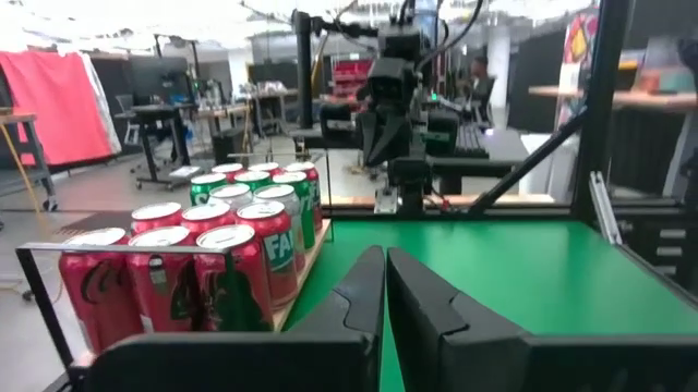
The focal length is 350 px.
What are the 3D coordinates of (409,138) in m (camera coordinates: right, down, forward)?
(0.076, -0.079, 0.467)

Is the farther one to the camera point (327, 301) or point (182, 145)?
point (182, 145)

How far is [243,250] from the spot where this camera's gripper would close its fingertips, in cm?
26.0

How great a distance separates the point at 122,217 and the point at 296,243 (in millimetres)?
3389

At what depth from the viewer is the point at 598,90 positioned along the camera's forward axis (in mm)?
665

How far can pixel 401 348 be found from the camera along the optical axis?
3.33 inches

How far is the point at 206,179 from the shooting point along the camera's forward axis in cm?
56.6

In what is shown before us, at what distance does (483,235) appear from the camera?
2.335 feet

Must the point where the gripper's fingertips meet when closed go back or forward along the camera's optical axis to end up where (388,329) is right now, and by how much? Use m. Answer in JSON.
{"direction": "back", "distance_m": 0.017}

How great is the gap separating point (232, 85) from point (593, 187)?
535.1 cm

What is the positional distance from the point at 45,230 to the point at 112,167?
2282 mm

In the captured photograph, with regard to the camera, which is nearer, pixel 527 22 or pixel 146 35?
pixel 527 22

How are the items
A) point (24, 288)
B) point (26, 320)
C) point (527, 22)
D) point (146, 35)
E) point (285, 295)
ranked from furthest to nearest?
point (146, 35), point (527, 22), point (24, 288), point (26, 320), point (285, 295)

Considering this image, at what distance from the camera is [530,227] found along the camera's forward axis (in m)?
0.740

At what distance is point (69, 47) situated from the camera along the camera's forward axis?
4.687 metres

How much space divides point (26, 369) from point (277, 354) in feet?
7.267

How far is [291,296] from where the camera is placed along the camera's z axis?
449 mm

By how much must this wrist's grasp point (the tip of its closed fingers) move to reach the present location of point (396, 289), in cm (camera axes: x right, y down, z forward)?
(0.1, 0.3, -2.4)

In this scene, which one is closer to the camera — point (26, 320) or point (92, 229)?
point (26, 320)

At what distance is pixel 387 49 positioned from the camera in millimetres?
489

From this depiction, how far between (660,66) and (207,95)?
464.3 centimetres

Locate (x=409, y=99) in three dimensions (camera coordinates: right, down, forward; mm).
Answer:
(77, -133, 472)

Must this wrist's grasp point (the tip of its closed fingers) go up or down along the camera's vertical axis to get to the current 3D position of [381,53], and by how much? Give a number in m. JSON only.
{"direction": "up", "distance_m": 0.224}

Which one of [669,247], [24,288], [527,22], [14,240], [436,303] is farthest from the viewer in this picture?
[527,22]

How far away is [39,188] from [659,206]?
504.2 centimetres

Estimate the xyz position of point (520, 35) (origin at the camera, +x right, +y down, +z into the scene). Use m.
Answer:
(2.013, -1.951, 4.169)

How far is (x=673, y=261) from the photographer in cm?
71.8
